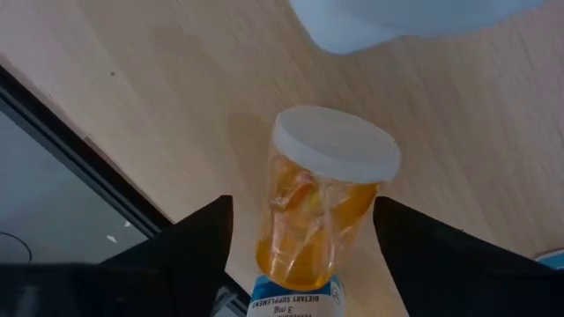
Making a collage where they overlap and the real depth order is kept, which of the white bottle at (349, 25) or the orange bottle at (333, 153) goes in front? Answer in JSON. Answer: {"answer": "the white bottle"}
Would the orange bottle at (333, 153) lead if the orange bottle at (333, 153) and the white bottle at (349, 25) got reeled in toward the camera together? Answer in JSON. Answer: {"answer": "no"}
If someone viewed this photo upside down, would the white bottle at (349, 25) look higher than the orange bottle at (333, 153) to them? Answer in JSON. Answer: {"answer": "no"}
